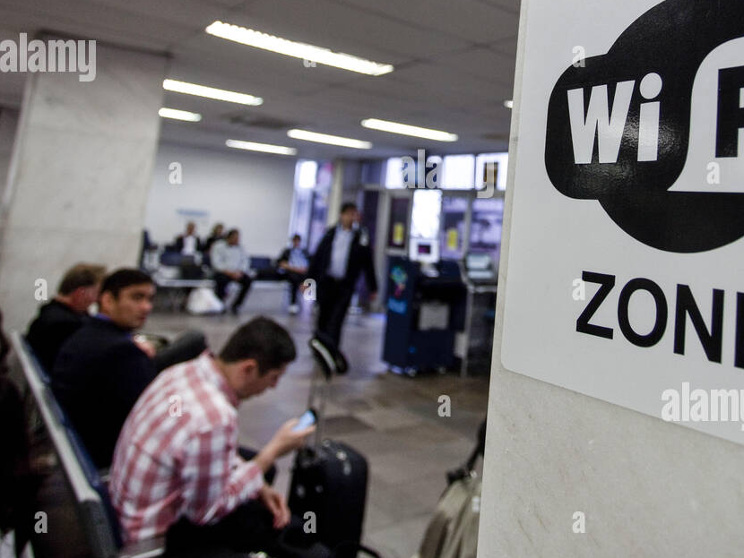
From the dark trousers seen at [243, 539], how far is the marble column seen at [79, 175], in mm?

3573 millimetres.

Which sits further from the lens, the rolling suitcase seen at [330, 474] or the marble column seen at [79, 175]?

The marble column.

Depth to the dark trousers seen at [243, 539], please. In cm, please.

212.4 centimetres.

